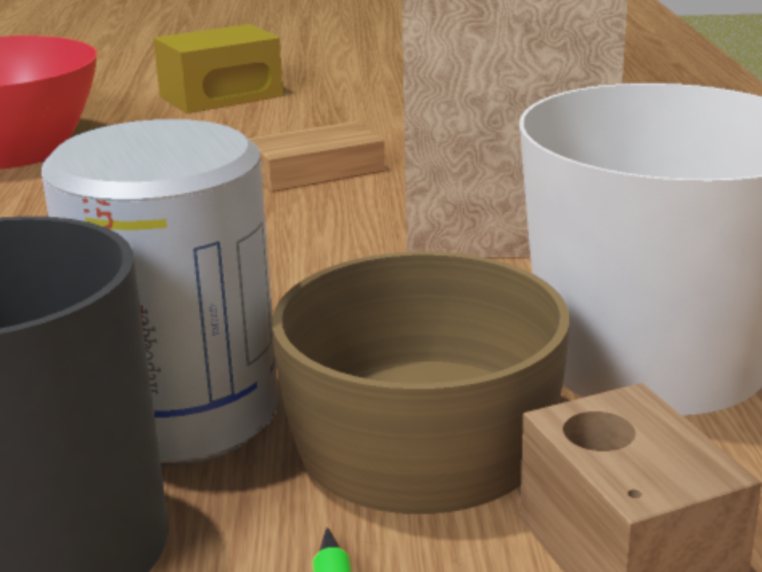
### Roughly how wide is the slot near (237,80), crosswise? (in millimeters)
22 millimeters.

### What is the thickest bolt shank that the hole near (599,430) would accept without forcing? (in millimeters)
23 millimeters.

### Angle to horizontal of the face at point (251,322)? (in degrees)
90 degrees.

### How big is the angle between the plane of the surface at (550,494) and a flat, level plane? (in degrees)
90 degrees.

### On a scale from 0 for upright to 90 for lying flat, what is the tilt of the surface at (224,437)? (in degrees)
0 degrees.

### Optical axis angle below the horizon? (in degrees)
26 degrees.

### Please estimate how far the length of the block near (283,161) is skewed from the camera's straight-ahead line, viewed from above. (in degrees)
65 degrees.

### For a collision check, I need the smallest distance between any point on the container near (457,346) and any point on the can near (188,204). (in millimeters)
5 millimeters.

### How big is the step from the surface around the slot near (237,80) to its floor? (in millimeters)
6 millimeters.

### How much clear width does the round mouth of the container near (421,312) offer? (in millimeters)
99 millimeters.

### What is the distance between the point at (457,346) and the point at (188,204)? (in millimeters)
138 millimeters.

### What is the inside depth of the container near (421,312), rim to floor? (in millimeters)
46 millimeters.

